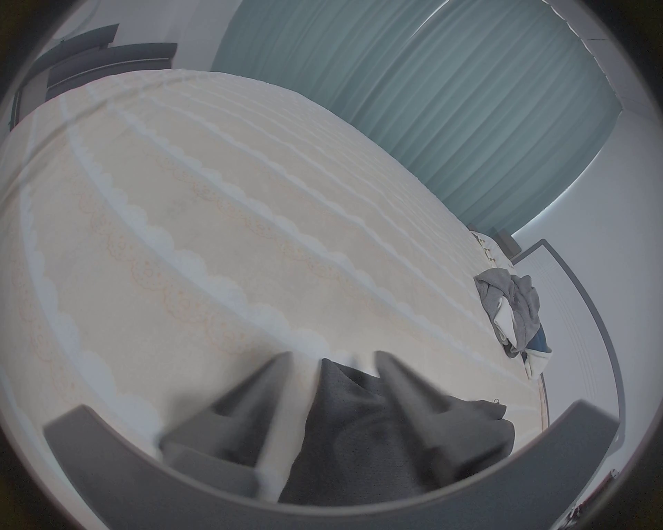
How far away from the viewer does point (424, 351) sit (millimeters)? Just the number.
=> 150
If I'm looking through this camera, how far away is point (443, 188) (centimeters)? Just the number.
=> 122.2
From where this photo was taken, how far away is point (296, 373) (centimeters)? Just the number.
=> 8.8
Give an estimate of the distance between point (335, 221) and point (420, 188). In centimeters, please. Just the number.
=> 76.6
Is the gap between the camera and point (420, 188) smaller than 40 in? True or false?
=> True
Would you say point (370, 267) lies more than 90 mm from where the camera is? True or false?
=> True
